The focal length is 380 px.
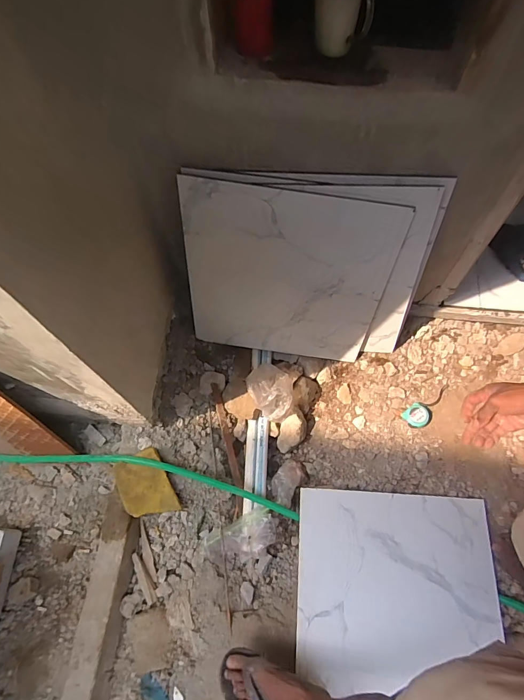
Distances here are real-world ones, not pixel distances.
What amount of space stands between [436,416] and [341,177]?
677 mm

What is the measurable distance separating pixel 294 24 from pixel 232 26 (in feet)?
0.316

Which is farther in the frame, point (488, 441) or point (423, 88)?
point (423, 88)

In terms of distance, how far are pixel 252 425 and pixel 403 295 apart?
0.541 metres

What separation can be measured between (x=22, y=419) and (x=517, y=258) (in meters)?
1.418

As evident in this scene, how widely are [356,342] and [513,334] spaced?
494 millimetres

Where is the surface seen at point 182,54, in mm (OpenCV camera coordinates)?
(-124, -462, 673)

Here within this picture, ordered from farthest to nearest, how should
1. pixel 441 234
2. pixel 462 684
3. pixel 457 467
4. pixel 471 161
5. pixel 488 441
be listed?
pixel 457 467 > pixel 441 234 > pixel 471 161 > pixel 488 441 > pixel 462 684

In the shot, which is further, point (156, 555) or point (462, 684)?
point (156, 555)

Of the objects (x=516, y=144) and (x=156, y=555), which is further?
(x=156, y=555)

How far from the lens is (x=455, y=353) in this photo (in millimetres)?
1149

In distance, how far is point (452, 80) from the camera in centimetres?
65.0

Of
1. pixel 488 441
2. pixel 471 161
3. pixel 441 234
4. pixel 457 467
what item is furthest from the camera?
pixel 457 467

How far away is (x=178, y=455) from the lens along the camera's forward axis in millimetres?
1004

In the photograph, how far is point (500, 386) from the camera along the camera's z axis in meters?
0.573

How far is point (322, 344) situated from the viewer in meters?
1.135

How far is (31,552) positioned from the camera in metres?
0.974

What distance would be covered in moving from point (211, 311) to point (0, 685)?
1.042 metres

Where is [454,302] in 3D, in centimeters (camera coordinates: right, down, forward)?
(57.8, -13.5, 114.6)

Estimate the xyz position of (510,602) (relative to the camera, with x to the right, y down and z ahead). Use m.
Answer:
(0.612, 0.621, 0.850)

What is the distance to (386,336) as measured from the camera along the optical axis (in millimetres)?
1092

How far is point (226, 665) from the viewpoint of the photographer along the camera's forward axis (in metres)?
0.710

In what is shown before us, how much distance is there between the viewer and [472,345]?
1154 millimetres
